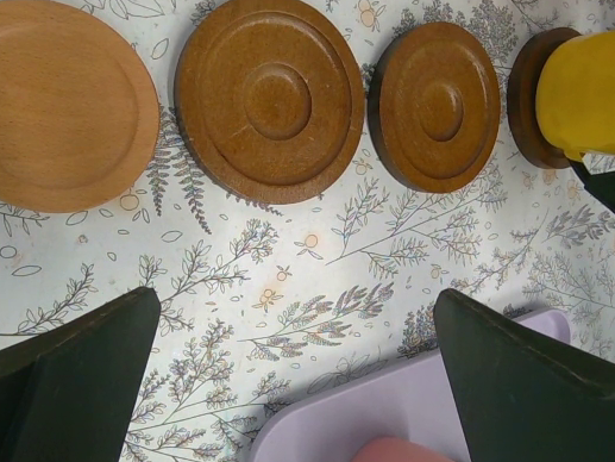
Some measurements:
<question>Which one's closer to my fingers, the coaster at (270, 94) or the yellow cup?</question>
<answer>the coaster</answer>
